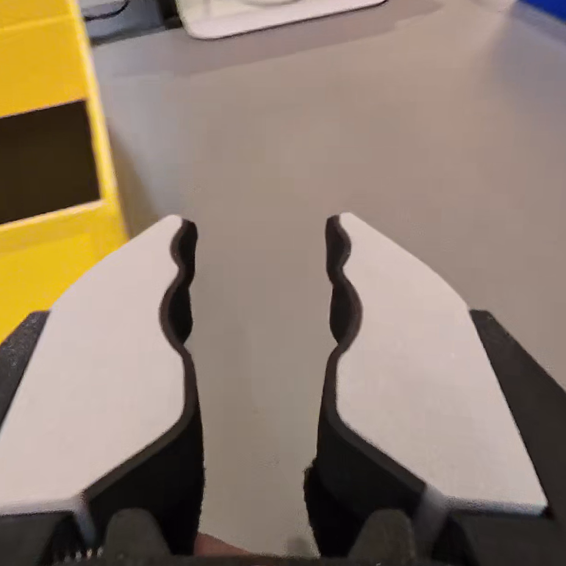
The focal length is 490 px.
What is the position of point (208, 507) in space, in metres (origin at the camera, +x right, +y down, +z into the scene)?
(-0.032, 0.093, 0.208)

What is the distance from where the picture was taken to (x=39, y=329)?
0.284 feet

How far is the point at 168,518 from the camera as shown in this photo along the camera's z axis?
0.669ft

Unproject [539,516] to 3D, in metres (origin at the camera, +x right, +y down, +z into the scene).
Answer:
(0.031, 0.029, 0.063)

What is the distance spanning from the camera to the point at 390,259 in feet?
0.35

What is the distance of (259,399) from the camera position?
0.781ft

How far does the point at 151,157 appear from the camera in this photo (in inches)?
14.51

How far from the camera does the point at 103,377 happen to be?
78 mm

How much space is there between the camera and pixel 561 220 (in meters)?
0.30

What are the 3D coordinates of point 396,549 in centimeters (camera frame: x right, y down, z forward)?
(1.3, 3.0, 5.8)

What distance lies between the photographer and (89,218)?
0.32 metres

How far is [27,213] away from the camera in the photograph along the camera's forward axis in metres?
0.32
